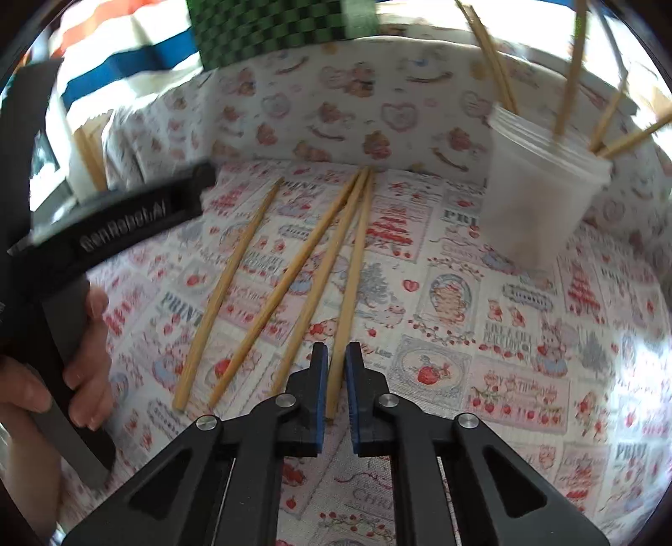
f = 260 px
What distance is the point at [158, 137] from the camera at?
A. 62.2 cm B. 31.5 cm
B
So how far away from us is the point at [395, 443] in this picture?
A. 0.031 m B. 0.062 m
B
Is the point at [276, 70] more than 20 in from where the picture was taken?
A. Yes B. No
B
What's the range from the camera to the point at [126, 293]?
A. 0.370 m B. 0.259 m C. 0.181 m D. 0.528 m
C
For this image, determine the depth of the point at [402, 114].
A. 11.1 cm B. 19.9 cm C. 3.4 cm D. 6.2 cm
B
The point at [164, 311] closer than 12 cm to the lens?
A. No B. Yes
A
